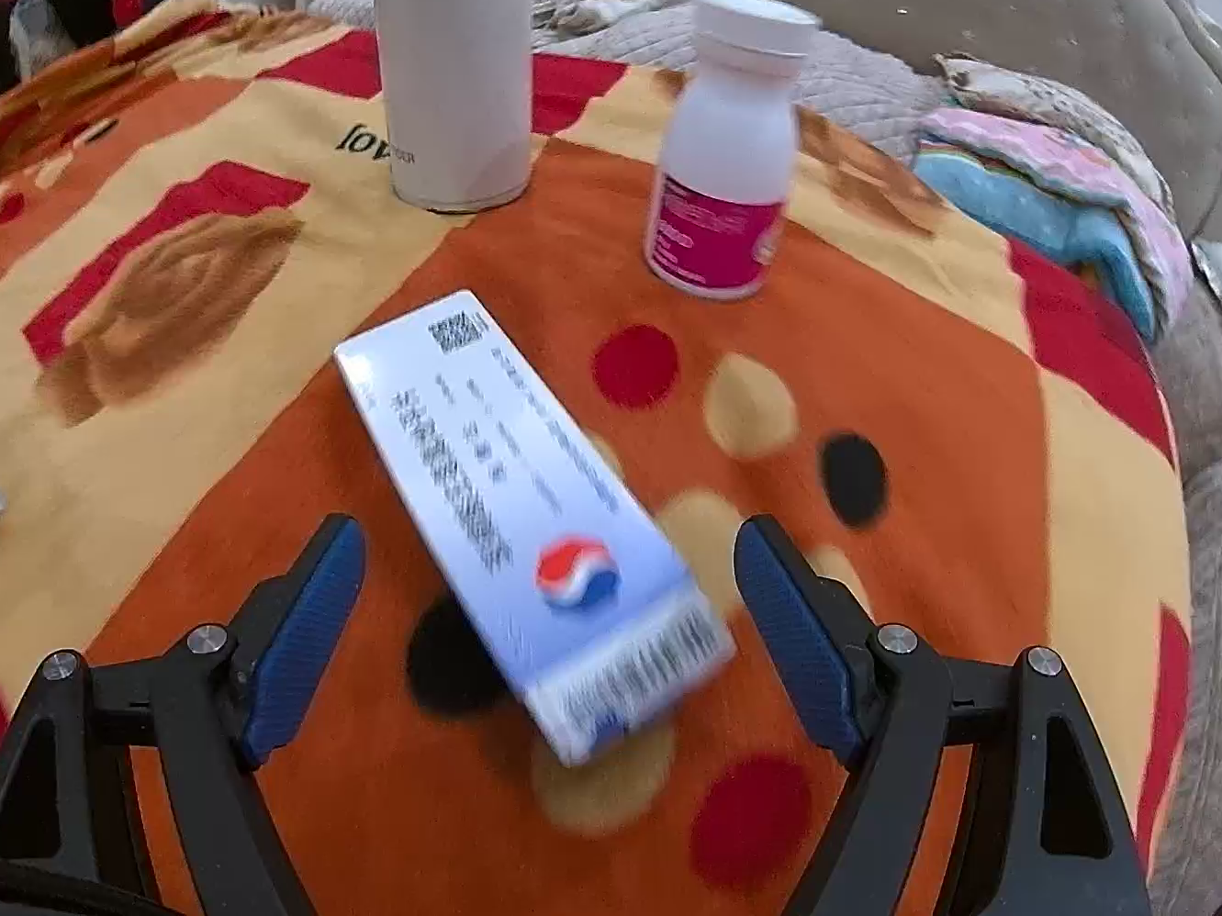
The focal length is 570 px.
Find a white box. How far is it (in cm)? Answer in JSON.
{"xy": [527, 531], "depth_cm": 12.1}
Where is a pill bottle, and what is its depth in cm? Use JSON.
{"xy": [729, 146], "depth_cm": 16.4}
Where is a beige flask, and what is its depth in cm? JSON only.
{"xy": [449, 8], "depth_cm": 17.2}
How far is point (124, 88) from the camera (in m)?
0.37
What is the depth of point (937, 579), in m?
0.12
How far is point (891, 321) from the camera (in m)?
0.19
